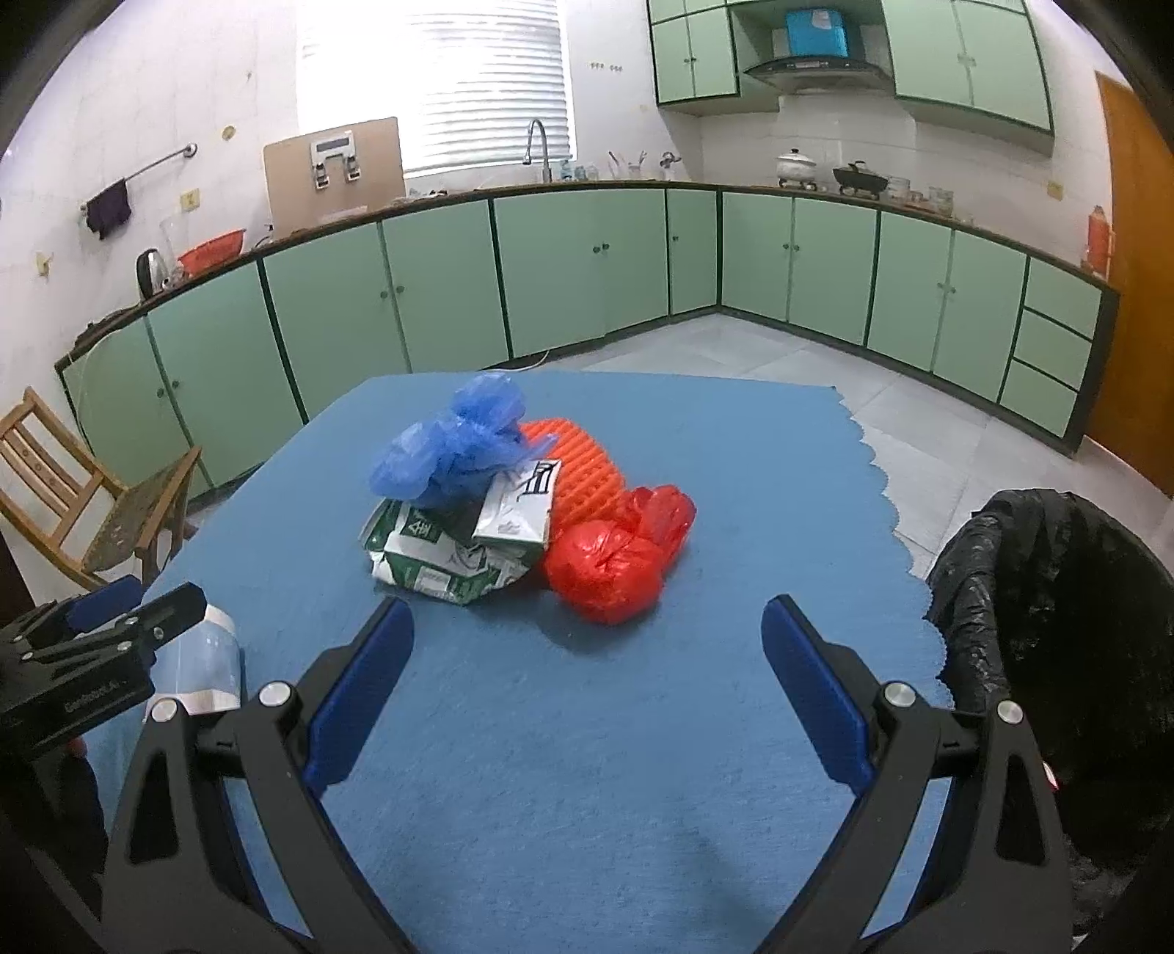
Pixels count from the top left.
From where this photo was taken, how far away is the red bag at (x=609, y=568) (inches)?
7.8 inches.

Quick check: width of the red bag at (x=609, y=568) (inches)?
1.8 inches.

